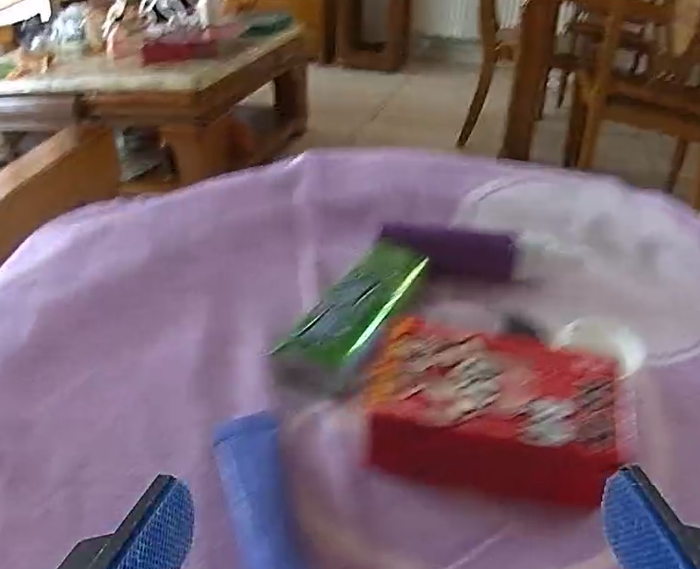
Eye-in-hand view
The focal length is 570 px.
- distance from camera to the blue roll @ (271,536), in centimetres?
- 17.2 cm
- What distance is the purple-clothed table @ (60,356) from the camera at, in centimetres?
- 24.3 cm
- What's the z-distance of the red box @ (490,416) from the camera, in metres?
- 0.179 m
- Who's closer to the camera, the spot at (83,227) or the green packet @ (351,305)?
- The green packet @ (351,305)
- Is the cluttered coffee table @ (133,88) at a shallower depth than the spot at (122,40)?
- Yes
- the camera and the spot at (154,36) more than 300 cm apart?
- No
